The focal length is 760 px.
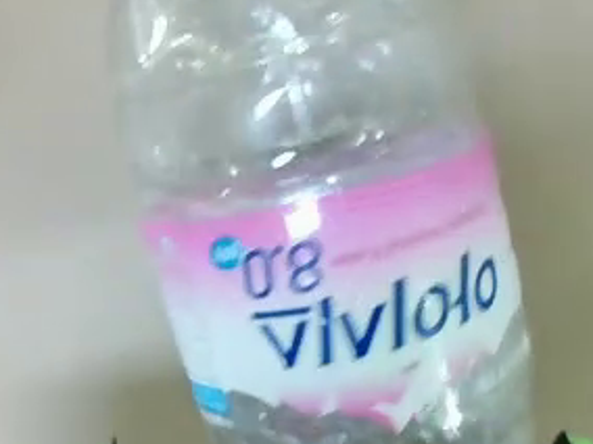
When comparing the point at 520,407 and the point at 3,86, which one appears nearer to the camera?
the point at 520,407

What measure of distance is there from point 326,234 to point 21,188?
78mm

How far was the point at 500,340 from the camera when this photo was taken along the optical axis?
0.361 feet

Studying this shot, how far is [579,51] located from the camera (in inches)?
5.44

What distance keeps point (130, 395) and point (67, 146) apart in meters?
0.054

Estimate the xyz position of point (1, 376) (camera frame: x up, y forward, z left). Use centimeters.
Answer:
(-3.4, 15.9, 6.6)

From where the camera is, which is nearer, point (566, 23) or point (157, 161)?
point (157, 161)

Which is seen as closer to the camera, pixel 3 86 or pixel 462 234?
pixel 462 234

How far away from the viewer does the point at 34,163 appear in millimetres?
149

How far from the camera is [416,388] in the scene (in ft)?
0.349

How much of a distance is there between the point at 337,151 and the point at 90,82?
64 millimetres

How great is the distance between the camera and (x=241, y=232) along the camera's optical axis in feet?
0.336

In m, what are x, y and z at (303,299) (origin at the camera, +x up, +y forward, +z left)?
(-0.010, 0.103, -0.001)

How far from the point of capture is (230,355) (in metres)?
0.108

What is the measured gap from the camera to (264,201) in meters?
0.101

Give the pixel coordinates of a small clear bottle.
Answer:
(328, 351)

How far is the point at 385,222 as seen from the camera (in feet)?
0.333

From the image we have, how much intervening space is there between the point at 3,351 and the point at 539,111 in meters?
0.122
